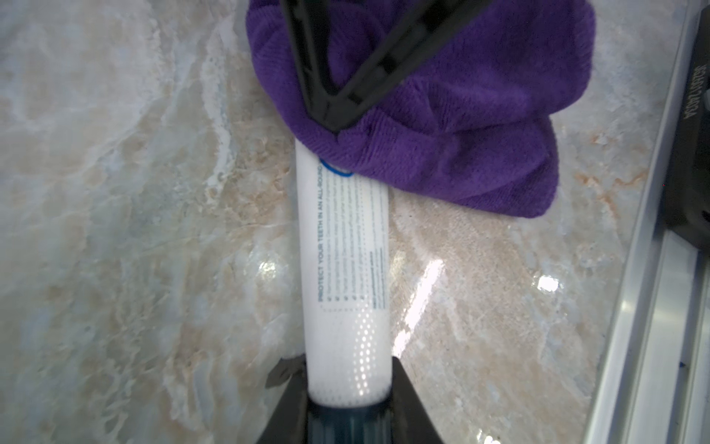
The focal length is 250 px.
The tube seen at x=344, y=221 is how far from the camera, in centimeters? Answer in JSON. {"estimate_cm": 8.9}
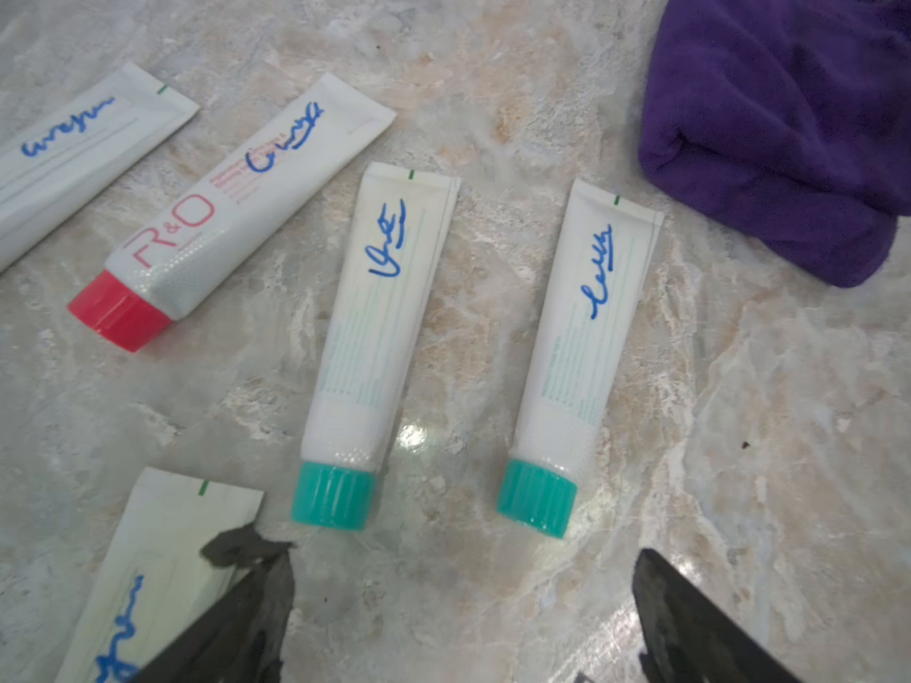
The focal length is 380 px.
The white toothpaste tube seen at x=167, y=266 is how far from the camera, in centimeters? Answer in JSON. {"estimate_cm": 15.7}
